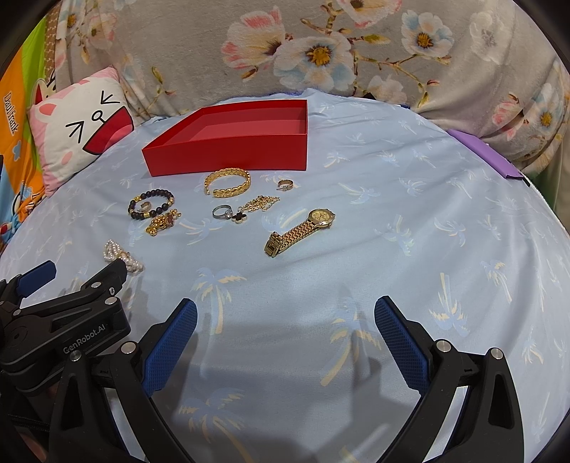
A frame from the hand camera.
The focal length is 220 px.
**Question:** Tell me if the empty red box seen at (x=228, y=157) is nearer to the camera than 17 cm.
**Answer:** no

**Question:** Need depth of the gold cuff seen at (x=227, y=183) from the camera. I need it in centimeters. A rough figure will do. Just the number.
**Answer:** 26

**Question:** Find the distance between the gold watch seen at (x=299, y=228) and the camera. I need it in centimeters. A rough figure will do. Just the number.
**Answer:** 19

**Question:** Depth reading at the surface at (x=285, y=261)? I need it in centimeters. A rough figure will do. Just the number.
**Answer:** 17

